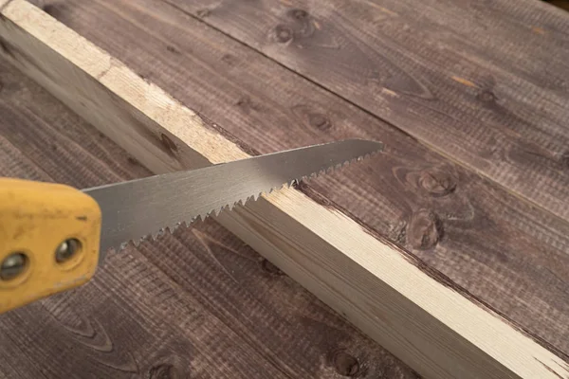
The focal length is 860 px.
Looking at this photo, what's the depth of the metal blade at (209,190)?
About 45.9 centimeters.
